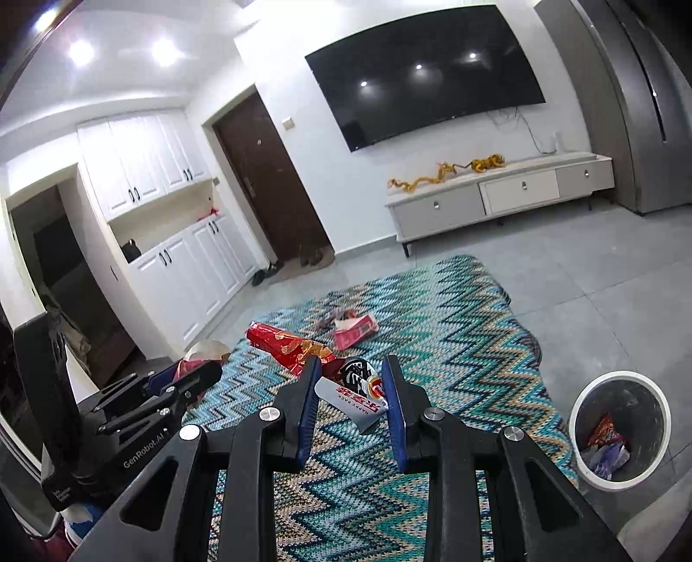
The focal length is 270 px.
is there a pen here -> No.
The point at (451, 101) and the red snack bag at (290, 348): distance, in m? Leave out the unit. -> 1.97
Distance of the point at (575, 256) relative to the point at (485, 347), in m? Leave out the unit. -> 1.26
